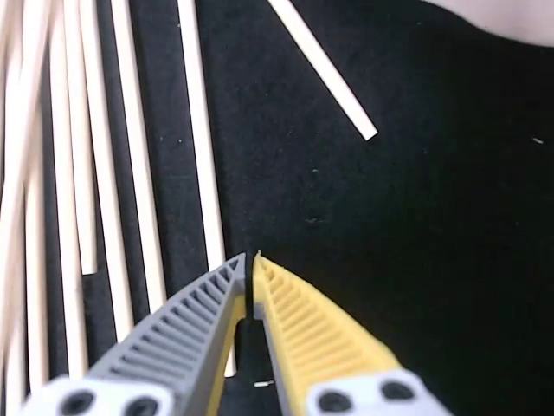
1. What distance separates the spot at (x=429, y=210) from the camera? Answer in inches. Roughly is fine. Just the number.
5
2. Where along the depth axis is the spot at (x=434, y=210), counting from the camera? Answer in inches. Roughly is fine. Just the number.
5
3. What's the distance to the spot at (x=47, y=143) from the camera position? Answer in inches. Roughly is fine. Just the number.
6
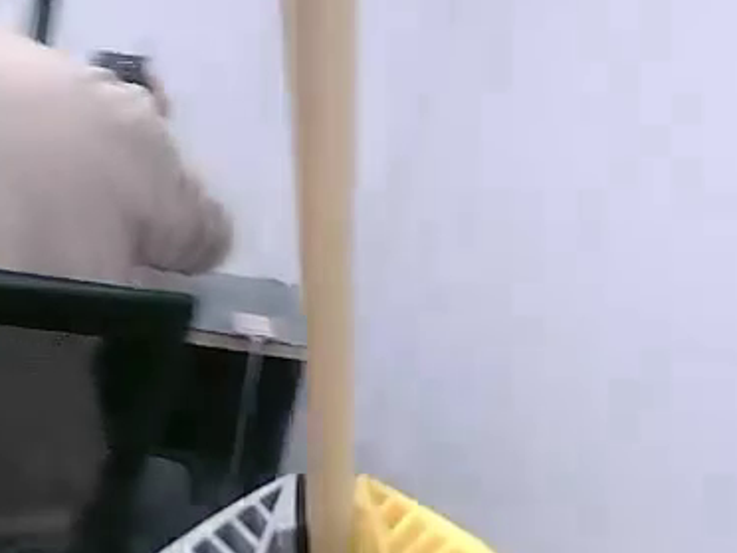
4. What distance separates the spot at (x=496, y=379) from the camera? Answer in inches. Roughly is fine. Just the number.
56
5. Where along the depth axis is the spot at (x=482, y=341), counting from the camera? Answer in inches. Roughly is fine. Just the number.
58
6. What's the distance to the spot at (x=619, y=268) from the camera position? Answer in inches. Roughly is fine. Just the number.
47
